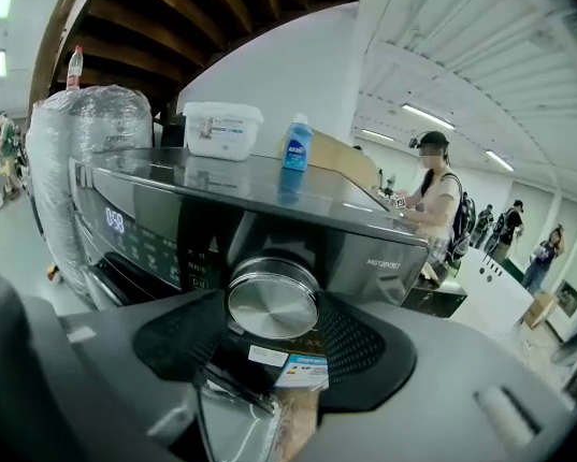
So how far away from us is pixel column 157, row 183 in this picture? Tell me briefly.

Estimated at 0.097 meters.

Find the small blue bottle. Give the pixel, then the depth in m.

column 298, row 144, 0.296 meters

